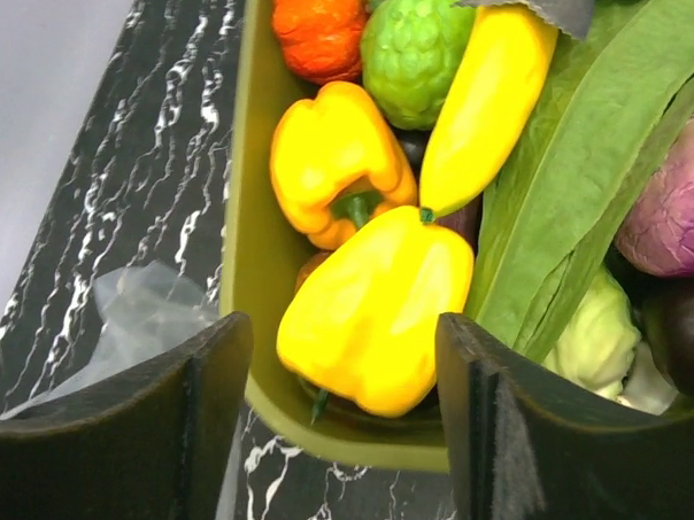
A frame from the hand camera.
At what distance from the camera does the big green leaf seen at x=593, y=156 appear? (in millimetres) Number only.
185
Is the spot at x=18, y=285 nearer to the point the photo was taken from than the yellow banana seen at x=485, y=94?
no
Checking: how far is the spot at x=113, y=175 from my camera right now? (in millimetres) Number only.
543
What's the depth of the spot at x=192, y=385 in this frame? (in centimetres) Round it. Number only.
10
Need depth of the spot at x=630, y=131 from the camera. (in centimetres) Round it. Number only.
18
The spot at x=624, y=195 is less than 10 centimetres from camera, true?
no
